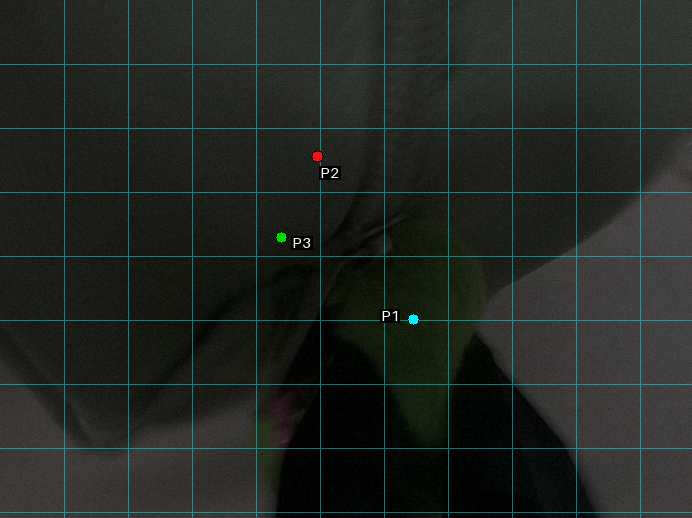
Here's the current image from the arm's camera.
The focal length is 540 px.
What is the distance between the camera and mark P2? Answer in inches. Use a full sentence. Relative to the camera, mark P2 sits at a depth of 2.4in.
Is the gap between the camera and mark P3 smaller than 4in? yep
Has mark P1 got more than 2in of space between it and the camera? yep
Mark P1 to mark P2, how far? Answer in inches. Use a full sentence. The Euclidean distance from mark P1 to mark P2 measures 0.9in.
